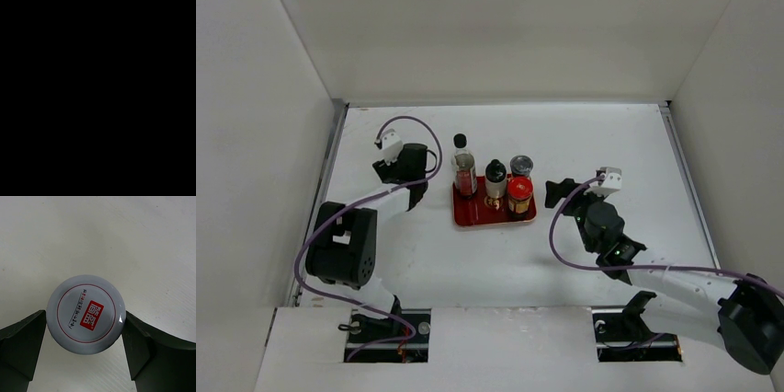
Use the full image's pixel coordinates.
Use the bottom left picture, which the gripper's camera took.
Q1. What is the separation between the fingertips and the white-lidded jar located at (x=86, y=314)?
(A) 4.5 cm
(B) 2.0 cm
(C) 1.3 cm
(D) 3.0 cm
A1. D

